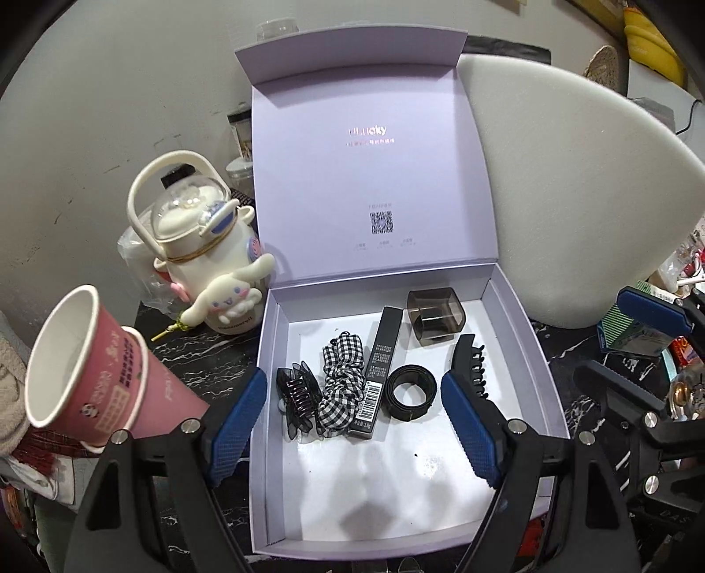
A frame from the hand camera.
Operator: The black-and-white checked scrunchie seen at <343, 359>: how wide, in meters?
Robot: 0.031m or so.
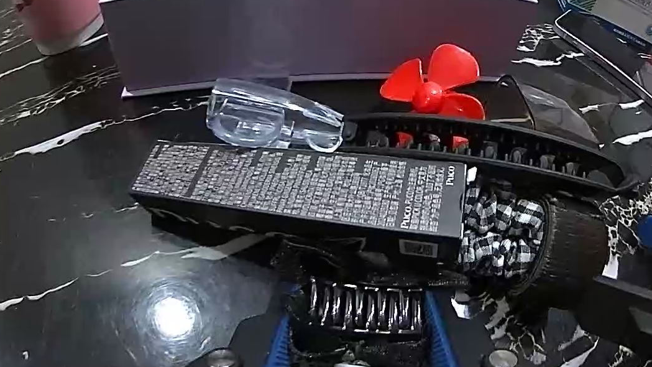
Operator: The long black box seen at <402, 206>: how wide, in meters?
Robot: 0.027m or so.
